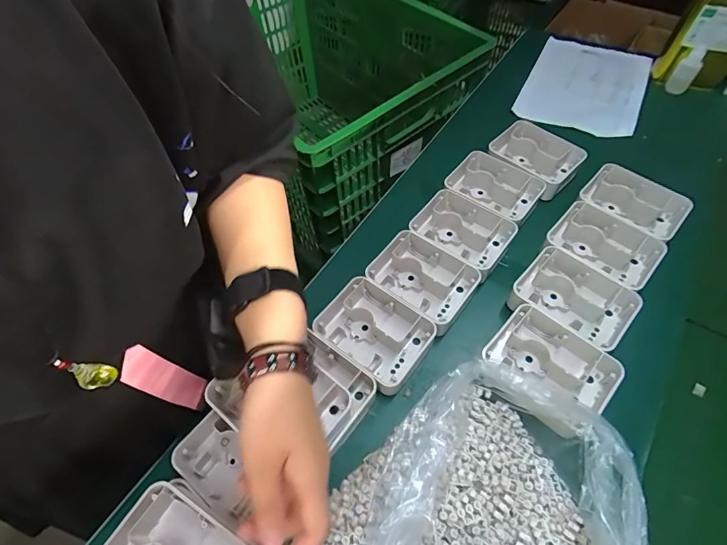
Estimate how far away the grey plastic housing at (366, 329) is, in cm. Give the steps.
Endpoints: (337, 294), (417, 365)
True span ≈ 13.4 cm
Span in the image = sqrt((417 - 337)^2 + (365 - 294)^2) = 107 px
Focal length ≈ 390 px
Depth = focal length * true span / span in the image = 390 * 13.4 / 107 = 48.8 cm
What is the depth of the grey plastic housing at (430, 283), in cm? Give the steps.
Endpoints: (384, 247), (460, 310)
True span ≈ 13.3 cm
Span in the image = sqrt((460 - 384)^2 + (310 - 247)^2) = 99 px
Depth = focal length * true span / span in the image = 390 * 13.3 / 99 = 52.4 cm
